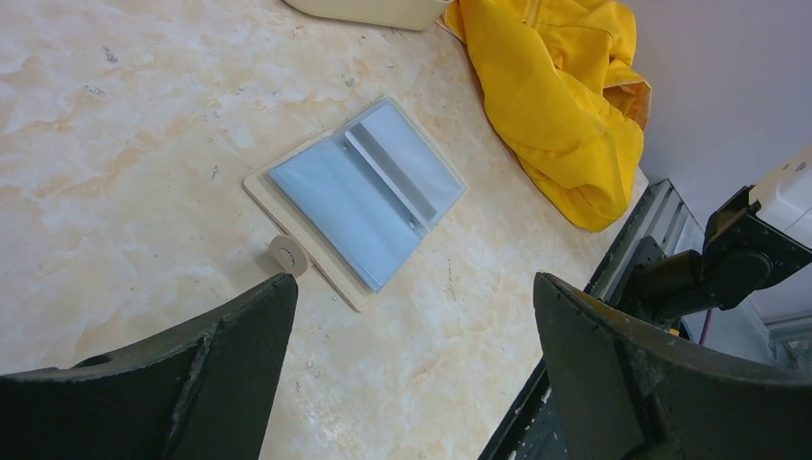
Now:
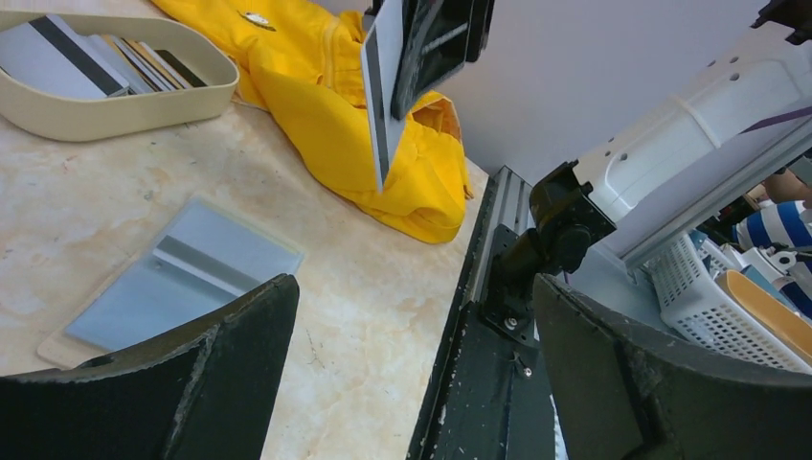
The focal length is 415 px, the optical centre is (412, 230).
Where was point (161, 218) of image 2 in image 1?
[354, 106]
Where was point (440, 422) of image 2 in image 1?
[543, 400]
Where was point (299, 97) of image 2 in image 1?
[505, 33]
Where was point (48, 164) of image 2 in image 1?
[282, 26]
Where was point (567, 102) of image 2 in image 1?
[778, 130]
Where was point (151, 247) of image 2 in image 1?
[344, 129]
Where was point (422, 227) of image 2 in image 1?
[577, 207]
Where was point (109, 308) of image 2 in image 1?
[302, 167]
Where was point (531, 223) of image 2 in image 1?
[682, 245]
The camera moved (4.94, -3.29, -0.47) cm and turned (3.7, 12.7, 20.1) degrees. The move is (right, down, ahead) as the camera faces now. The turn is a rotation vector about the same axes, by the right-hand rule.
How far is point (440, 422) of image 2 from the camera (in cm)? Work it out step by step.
Same point in image 1: (543, 400)
Lens distortion: small
Corrected for the turn = (543, 400) rotated by (-3.7, -12.7, -20.1) degrees = (503, 382)
Shift in x = 503 − 440 = 63 px
Pixels from centre = 503 − 412 = 91 px
Depth = (focal length × move right − pixels from centre × move ahead) ÷ shift = (415 × 4.94 − 91 × (-0.47)) ÷ 63 = (2050.1 − (-42.77)) ÷ 63 = 2092.87 ÷ 63 = 33.2 cm
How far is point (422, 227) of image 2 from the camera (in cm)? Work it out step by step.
Same point in image 1: (577, 207)
Lens distortion: small
Corrected for the turn = (577, 207) rotated by (-3.7, -12.7, -20.1) degrees = (467, 197)
Shift in x = 467 − 422 = 45 px
Pixels from centre = 467 − 412 = 55 px
Depth = (focal length × move right − pixels from centre × move ahead) ÷ shift = (415 × 4.94 − 55 × (-0.47)) ÷ 45 = (2050.1 − (-25.85)) ÷ 45 = 2075.95 ÷ 45 = 46.1 cm
